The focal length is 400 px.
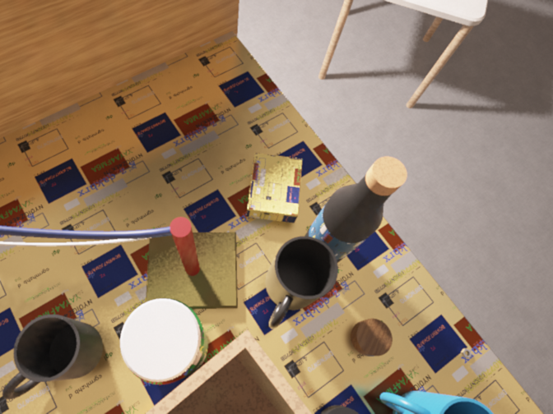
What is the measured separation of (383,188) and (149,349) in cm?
25.0

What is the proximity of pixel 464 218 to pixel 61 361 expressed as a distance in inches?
57.00

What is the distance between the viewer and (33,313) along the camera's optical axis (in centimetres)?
48.1

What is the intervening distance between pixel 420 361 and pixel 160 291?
1.124 ft

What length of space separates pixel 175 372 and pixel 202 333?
4.4 centimetres

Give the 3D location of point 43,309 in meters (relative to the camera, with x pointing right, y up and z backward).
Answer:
(-0.296, -0.130, -0.484)

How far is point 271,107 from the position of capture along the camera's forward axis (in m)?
0.640

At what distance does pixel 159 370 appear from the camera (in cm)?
34.3

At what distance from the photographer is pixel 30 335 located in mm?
411

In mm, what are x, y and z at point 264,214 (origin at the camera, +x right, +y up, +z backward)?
(-17, -11, -552)

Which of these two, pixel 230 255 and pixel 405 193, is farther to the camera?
pixel 405 193

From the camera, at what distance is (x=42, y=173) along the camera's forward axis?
21.61 inches

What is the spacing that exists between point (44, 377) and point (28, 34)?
1.308 ft

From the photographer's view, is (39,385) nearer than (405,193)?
Yes

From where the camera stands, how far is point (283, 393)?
0.945 ft

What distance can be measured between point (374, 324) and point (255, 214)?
20.8 cm

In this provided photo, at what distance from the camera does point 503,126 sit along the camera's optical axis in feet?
5.665

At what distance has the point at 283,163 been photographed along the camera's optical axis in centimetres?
57.2

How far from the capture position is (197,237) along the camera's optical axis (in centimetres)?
53.1

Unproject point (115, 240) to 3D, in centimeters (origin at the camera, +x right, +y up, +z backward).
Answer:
(-16.0, -3.3, -38.6)
